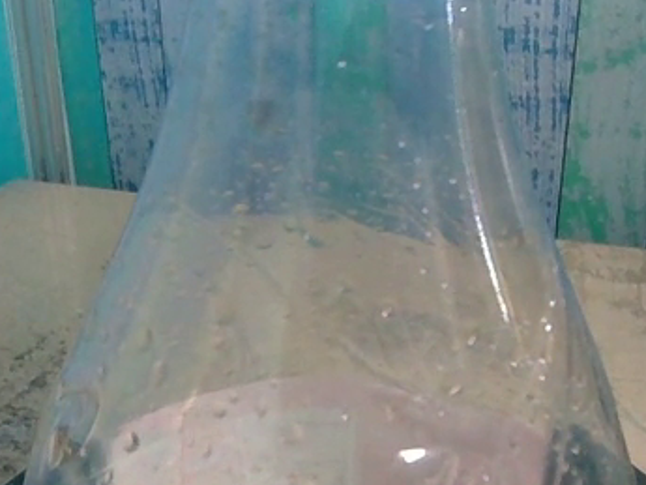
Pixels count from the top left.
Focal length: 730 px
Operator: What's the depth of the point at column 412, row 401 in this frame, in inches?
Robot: 3 in
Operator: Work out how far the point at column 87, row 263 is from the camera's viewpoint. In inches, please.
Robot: 23 in
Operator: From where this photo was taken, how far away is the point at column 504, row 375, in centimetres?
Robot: 8 cm
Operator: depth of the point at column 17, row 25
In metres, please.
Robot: 0.77 m
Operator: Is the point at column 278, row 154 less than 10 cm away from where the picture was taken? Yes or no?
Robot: yes
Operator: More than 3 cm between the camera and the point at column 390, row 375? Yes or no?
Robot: yes
